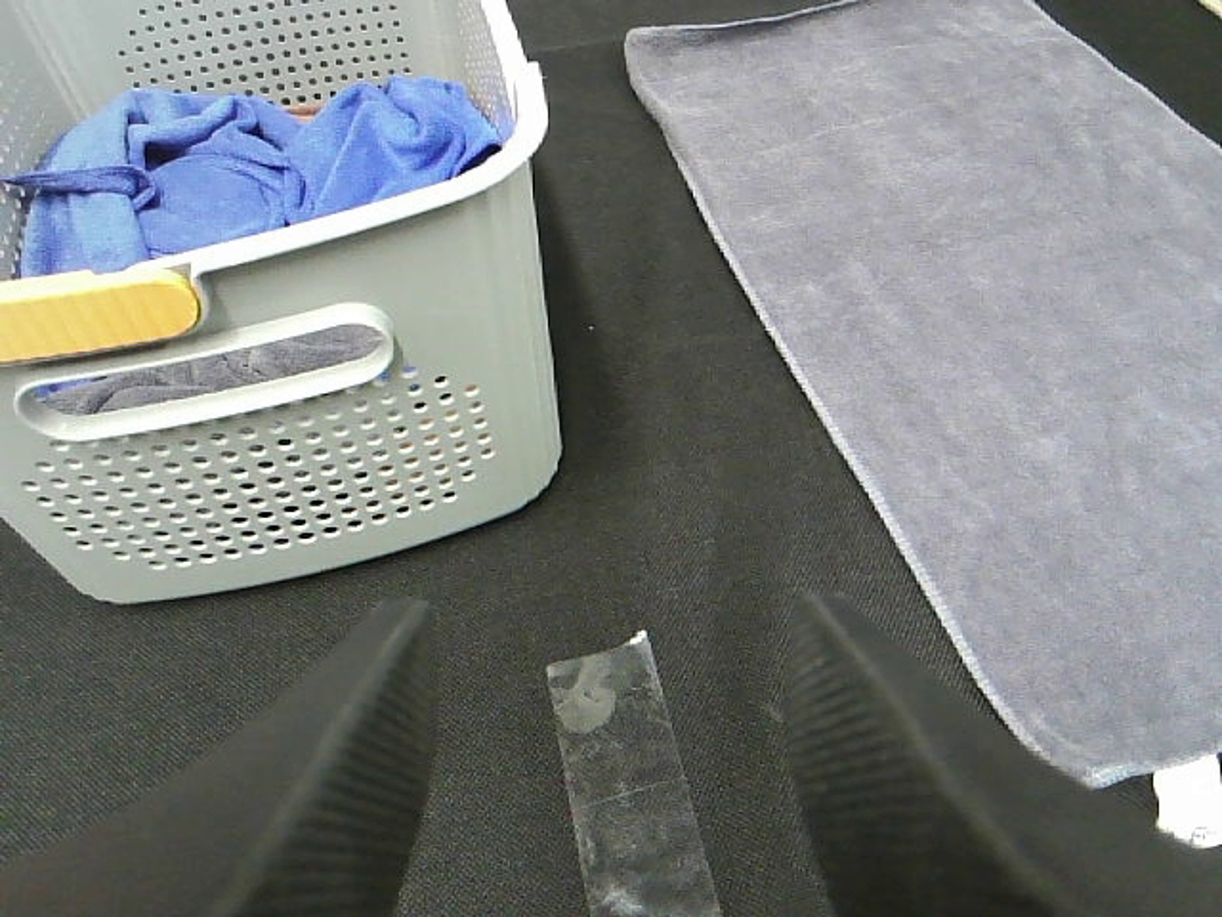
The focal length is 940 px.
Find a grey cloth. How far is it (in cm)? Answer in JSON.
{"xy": [350, 342], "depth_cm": 33.4}
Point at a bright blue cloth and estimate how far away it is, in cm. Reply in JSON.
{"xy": [167, 172], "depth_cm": 49.0}
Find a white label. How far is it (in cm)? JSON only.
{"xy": [1190, 788], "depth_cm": 34.5}
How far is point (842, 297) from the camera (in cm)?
52.1
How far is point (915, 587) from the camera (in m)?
0.403
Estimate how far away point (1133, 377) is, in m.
0.470
